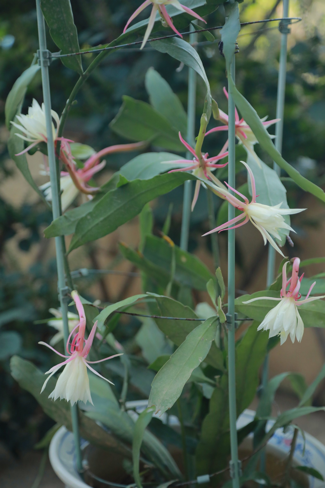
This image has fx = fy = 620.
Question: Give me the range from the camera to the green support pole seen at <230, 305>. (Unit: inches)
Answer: About 24 inches

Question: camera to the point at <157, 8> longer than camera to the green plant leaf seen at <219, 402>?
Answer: Nope

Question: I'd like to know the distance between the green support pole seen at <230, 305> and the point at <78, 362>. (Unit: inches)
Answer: About 6 inches

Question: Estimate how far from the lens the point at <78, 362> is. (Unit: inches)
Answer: About 22 inches

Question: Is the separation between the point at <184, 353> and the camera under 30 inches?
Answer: Yep

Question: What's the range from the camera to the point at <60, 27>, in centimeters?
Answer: About 63 centimeters

